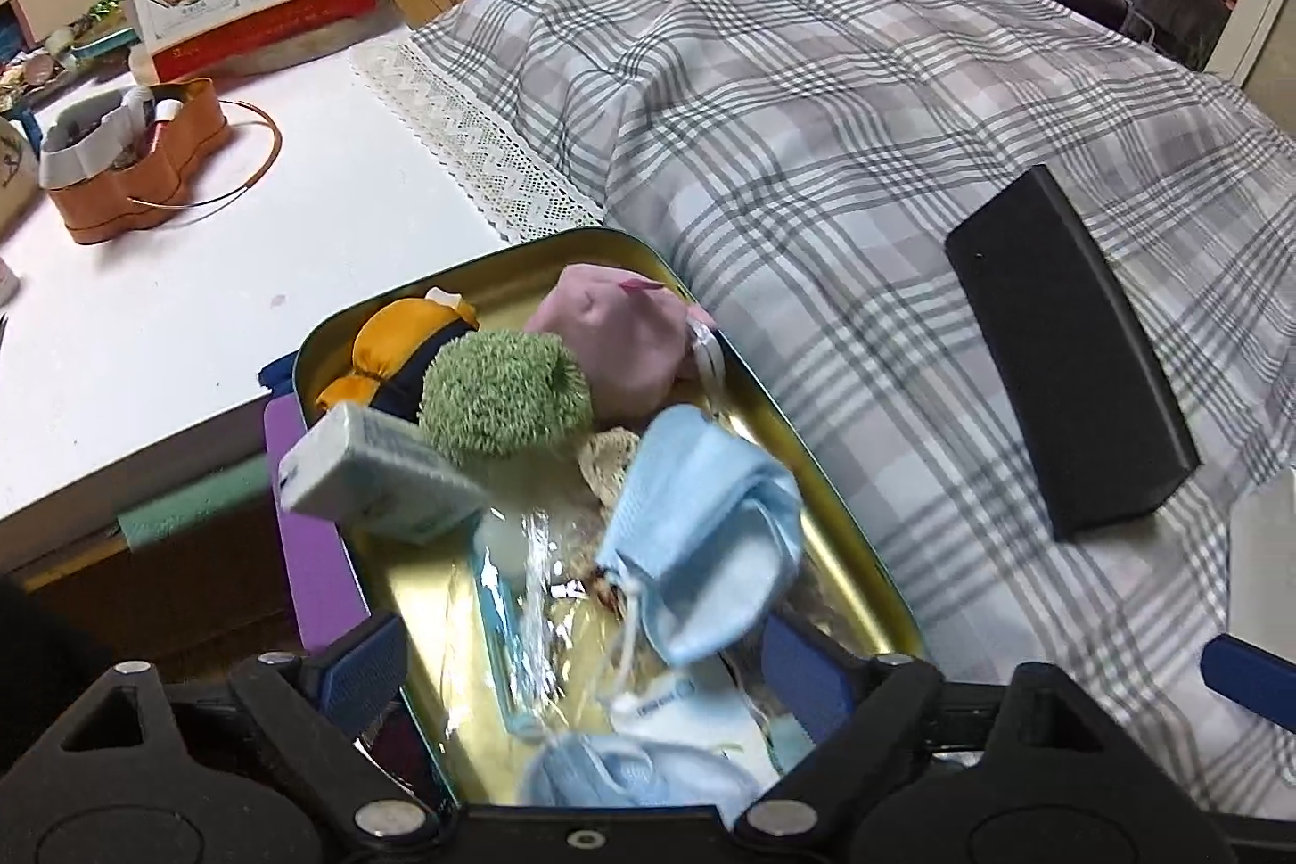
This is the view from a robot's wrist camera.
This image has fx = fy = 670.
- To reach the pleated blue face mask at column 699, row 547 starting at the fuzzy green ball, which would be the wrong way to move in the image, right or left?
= left
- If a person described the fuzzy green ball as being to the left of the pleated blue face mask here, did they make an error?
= no
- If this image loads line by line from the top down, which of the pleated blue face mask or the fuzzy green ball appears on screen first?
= the fuzzy green ball
